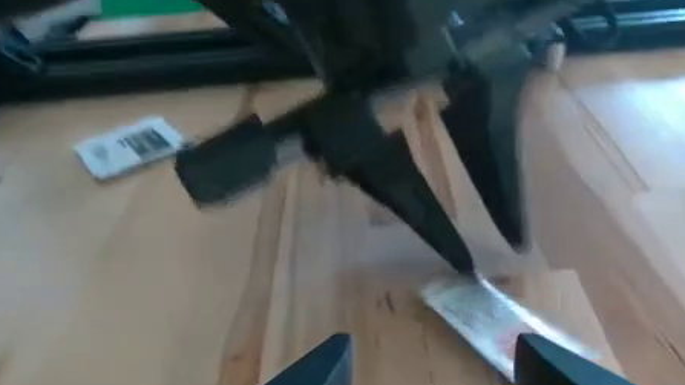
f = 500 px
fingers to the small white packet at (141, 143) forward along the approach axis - 22 cm.
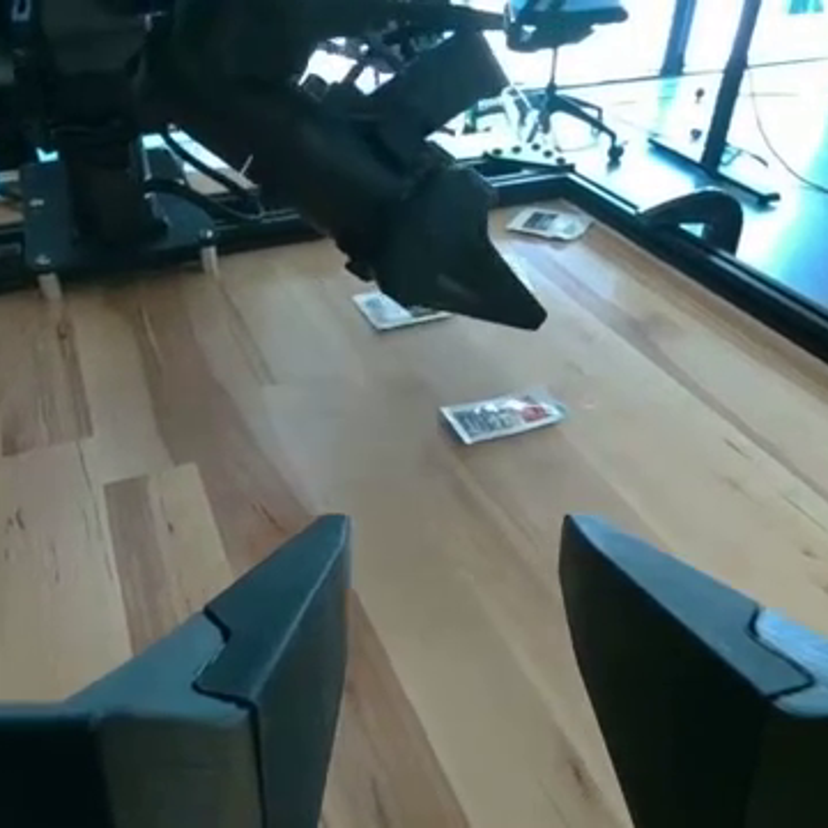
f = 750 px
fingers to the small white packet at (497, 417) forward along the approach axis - 27 cm.
